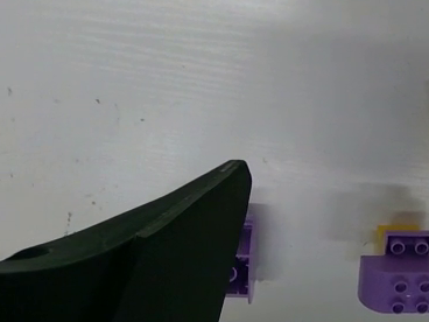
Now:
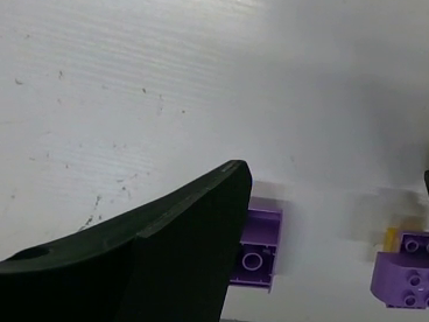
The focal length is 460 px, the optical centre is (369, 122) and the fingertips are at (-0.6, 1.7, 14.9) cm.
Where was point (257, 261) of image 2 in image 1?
[232, 273]
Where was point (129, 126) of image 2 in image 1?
[89, 139]
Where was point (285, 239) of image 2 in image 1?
[266, 244]
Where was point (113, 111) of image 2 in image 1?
[70, 125]
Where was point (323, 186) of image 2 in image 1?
[300, 185]
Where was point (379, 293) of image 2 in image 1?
[365, 299]
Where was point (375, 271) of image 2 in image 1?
[361, 276]
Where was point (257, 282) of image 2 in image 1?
[234, 294]
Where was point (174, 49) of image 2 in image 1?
[123, 55]
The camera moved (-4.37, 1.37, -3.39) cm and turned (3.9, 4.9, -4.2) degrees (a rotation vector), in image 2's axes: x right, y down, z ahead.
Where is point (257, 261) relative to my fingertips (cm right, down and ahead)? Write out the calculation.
In image 1: (232, 273)
Lens distortion: small
With the camera's turn undone = (232, 273) rotated by (-3.9, -4.9, 4.2) degrees = (171, 301)
Parallax in x = 171 - 257 = -86 px
Pixels from centre = 171 - 369 = -198 px
Depth = (focal length × move right - pixels from centre × move ahead) / parallax = (460 × (-4.37) - (-198) × (-3.39)) / (-86) = (-2010.2 - 671.22) / (-86) = -2681.42 / (-86) = 31.2 cm
Right of the camera = (x - centre x) × depth / focal length = (257 - 369) × 31.2 / 460 = -7.6 cm
Down from the camera = (y - centre y) × depth / focal length = (261 - 122) × 31.2 / 460 = 9.4 cm
Offset = (right, down, depth) - fingertips = (-7.6, 9.4, 31.2) - (-0.6, 1.7, 14.9) = (-7.0, 7.7, 16.3) cm
If I closed now, would that point be between the fingertips? no
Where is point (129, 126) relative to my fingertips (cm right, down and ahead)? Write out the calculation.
In image 1: (89, 139)
Lens distortion: small
With the camera's turn undone = (89, 139) rotated by (-3.9, -4.9, 4.2) degrees = (29, 149)
Parallax in x = 29 - 129 = -100 px
Pixels from centre = 29 - 369 = -340 px
Depth = (focal length × move right - pixels from centre × move ahead) / parallax = (460 × (-4.37) - (-340) × (-3.39)) / (-100) = (-2010.2 - 1152.6) / (-100) = -3162.8 / (-100) = 31.6 cm
Right of the camera = (x - centre x) × depth / focal length = (129 - 369) × 31.6 / 460 = -16.5 cm
Down from the camera = (y - centre y) × depth / focal length = (126 - 122) × 31.6 / 460 = 0.3 cm
Offset = (right, down, depth) - fingertips = (-16.5, 0.3, 31.6) - (-0.6, 1.7, 14.9) = (-15.9, -1.4, 16.7) cm
If I closed now, would that point be between the fingertips? no
